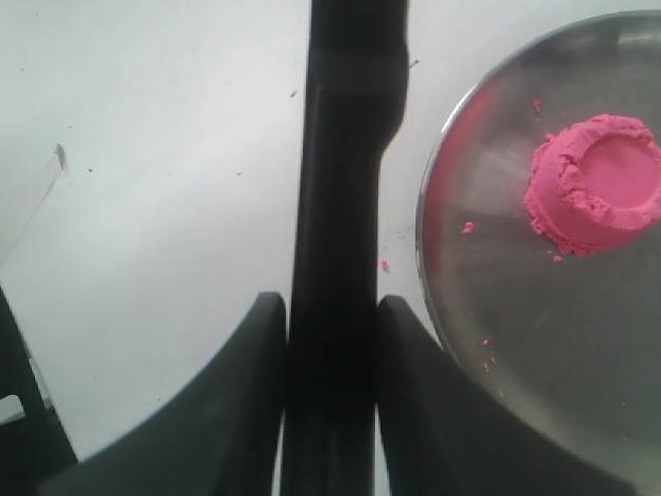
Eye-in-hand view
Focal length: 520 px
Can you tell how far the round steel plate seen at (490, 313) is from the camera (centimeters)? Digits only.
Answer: 31.4
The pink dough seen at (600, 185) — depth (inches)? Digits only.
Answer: 11.3
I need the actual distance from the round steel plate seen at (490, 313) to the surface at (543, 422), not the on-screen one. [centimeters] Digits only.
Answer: 6.4
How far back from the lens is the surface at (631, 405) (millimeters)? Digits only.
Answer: 296
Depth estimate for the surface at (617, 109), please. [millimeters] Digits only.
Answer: 331
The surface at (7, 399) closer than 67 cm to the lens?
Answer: Yes
